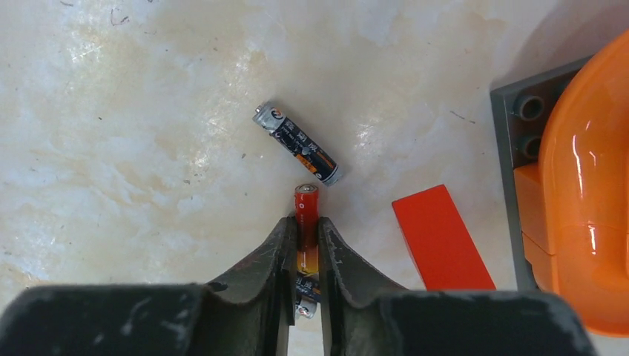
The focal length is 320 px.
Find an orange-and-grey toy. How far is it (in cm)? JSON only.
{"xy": [578, 185], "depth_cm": 11.5}
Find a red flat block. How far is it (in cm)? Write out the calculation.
Position in the image: (440, 236)
Edges: (414, 260), (469, 233)
Size in pixels = sqrt((469 - 414)^2 + (260 - 233)^2) = 61 px
True size: about 2.6 cm
Distance = focal length * true size / size in pixels = 320 * 2.6 / 61 = 13.6 cm
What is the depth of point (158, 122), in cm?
13.1
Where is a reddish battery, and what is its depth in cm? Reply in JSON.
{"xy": [305, 208], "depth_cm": 13.8}
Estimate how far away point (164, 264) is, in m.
0.159
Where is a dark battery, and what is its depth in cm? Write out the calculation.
Position in the image: (297, 143)
Edges: (258, 107), (336, 180)
Size in pixels = sqrt((336 - 258)^2 + (180 - 107)^2) = 107 px
True size: about 4.4 cm
Distance = focal length * true size / size in pixels = 320 * 4.4 / 107 = 13.2 cm
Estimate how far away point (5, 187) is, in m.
0.141
